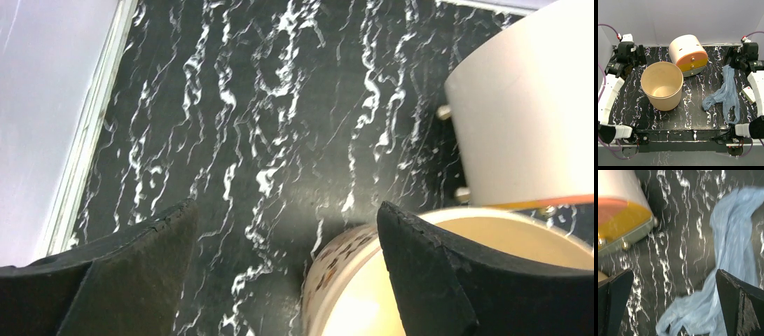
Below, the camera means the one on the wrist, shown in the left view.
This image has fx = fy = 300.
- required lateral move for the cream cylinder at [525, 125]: Right
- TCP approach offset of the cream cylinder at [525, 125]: 4.8 in
